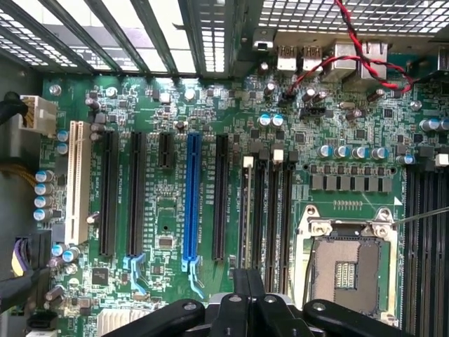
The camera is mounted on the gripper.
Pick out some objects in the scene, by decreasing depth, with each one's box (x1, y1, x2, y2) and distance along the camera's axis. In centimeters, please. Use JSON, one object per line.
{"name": "green motherboard", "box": [40, 75, 447, 337], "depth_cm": 20.7}
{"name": "white plastic connector", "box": [97, 308, 152, 337], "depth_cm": 19.8}
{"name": "white plastic connector", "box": [65, 121, 91, 244], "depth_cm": 19.0}
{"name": "white plastic connector", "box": [435, 154, 449, 167], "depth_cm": 18.8}
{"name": "white plastic connector", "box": [273, 149, 283, 164], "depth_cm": 18.7}
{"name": "white plastic connector", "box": [243, 156, 254, 168], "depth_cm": 18.6}
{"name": "white plastic connector", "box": [18, 95, 58, 136], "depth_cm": 18.5}

